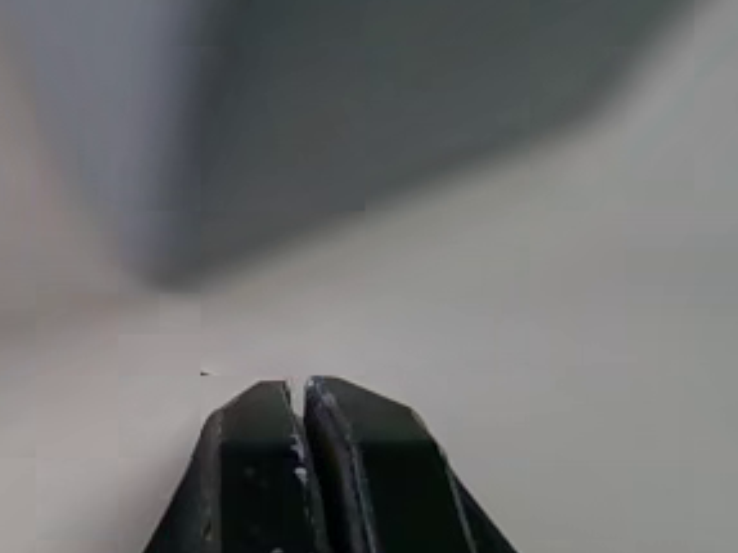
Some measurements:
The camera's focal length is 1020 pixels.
Camera distance of the spot at (196, 263)? Answer in a sentence.
Answer: It's about 0.101 meters away.
Camera distance of the spot at (209, 227)? Answer in a sentence.
Answer: It's about 0.099 meters away.
Camera distance of the spot at (176, 16)? Answer in a sentence.
Answer: It's about 0.081 meters away.
Camera distance of the spot at (369, 438)? Answer in a sentence.
Answer: It's about 0.076 meters away.
Camera distance of the spot at (57, 222)? Answer in a sentence.
Answer: It's about 0.111 meters away.
Camera distance of the spot at (86, 147)? Answer in a sentence.
Answer: It's about 0.098 meters away.
